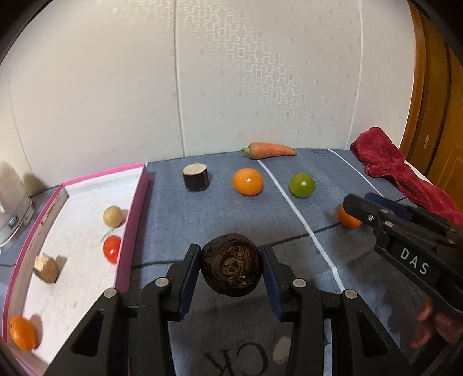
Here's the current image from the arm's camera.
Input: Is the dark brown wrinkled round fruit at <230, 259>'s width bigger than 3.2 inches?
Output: no
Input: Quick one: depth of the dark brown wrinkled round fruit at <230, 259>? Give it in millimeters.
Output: approx. 103 millimeters
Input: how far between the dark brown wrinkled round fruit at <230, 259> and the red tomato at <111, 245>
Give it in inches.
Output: approx. 4.6 inches
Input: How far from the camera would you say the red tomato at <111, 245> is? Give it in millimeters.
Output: approx. 136 millimeters
